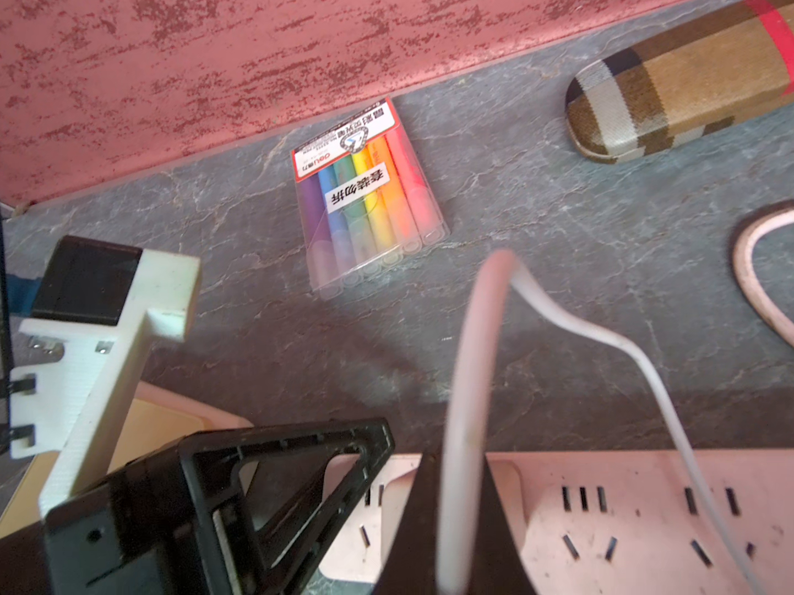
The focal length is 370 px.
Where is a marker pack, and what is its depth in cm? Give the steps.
Pixel: (370, 215)
Edge pixels: (303, 226), (419, 167)
Span in pixels = √((419 − 303)² + (226 − 167)²) = 130 px
Physical span ≈ 9.4 cm
Distance from the camera = focal length × physical span / span in pixels = 370 × 9.4 / 130 = 26.8 cm
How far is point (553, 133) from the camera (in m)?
0.259
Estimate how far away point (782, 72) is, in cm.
19.2
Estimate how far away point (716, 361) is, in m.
0.172
